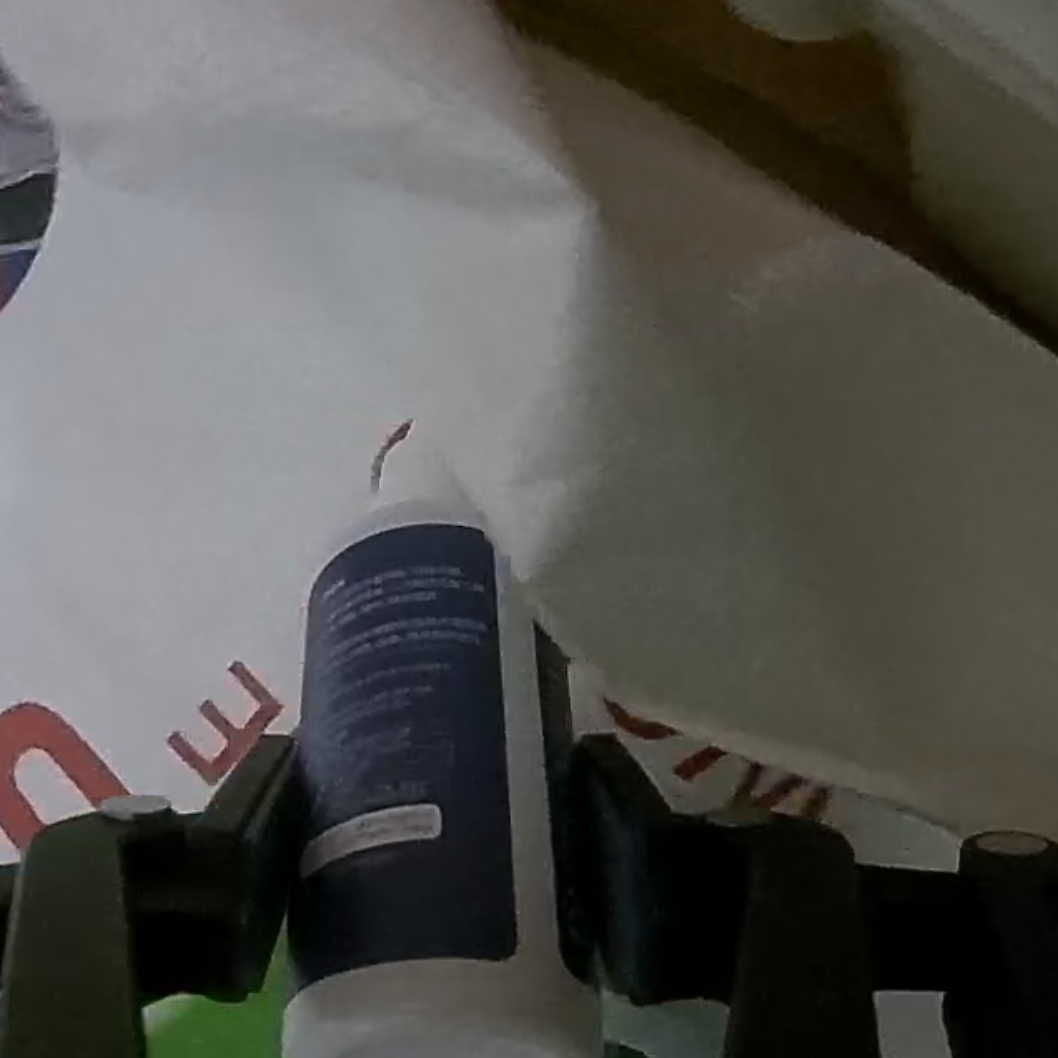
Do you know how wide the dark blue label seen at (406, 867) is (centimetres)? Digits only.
2.1
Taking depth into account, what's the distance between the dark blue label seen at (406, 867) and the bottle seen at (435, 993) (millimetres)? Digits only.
13
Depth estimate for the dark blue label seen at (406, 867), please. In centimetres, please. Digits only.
10.8
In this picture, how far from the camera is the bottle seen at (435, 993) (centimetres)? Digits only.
9.8
